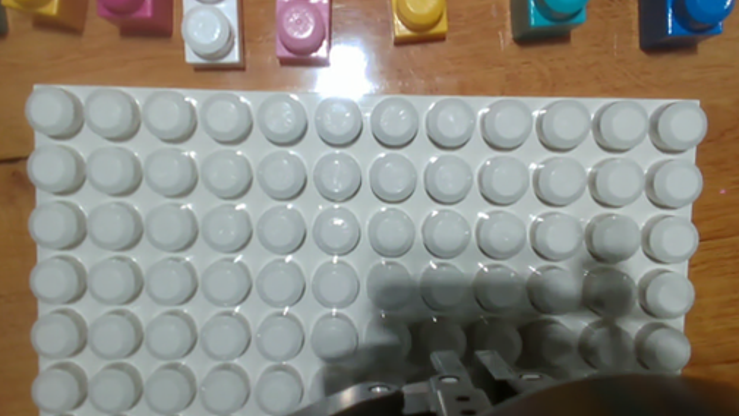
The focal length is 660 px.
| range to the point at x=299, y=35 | 36.7 centimetres. |
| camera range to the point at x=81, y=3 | 39.1 centimetres. |
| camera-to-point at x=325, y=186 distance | 37.2 centimetres. |
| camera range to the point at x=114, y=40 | 40.1 centimetres. |
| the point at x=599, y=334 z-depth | 38.2 centimetres. |
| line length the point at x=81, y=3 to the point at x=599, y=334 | 35.8 centimetres. |
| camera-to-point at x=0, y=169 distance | 40.3 centimetres. |
